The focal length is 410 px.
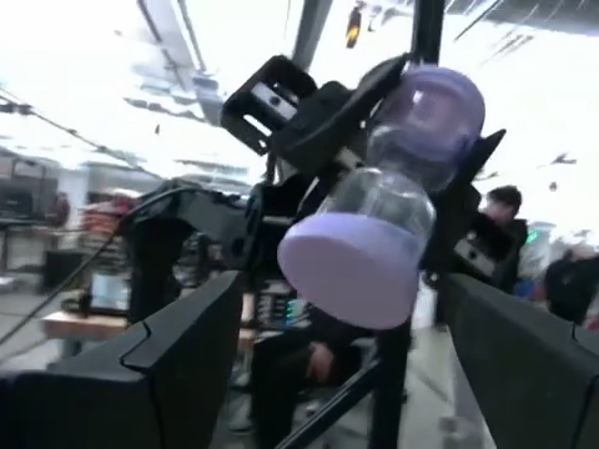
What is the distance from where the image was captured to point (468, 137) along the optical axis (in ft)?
0.510

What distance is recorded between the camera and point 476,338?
89mm

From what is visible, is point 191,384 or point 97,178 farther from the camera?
point 97,178

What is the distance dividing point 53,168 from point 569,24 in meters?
4.497

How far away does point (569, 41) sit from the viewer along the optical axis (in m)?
1.680

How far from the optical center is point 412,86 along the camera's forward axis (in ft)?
0.526

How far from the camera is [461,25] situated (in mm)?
1544

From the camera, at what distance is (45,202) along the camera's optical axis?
4196mm

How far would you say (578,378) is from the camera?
60 mm

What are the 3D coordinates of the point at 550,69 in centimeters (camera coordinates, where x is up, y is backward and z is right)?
(73.1, -186.0, 118.4)

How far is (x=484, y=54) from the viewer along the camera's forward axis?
1.790 meters

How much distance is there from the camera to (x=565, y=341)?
0.067 metres

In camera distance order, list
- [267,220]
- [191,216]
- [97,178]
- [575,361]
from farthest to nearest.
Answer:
[97,178], [191,216], [267,220], [575,361]

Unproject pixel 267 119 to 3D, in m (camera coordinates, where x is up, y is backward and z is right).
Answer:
(0.061, -0.234, -0.018)

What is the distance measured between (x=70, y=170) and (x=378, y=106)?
472.2 centimetres

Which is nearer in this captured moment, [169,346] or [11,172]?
[169,346]

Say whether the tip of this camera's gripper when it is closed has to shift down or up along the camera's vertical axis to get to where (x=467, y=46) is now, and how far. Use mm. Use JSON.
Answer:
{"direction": "up", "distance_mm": 810}

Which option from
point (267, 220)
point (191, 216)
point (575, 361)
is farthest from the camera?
point (191, 216)

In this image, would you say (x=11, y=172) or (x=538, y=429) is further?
(x=11, y=172)

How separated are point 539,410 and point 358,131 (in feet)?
0.482

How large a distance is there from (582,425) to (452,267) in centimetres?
16.5

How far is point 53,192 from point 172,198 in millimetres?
4406

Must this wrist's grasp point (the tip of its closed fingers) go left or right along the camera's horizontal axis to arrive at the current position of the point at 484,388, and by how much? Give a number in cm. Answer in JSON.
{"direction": "right", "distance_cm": 2.8}

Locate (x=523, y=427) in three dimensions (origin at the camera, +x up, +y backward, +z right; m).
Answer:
(-0.038, -0.073, 0.042)

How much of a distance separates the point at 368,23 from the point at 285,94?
151.9 cm

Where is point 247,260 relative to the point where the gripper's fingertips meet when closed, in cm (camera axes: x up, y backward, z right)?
(-1.1, -24.9, -5.8)

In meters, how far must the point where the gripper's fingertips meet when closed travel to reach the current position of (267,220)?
0.242
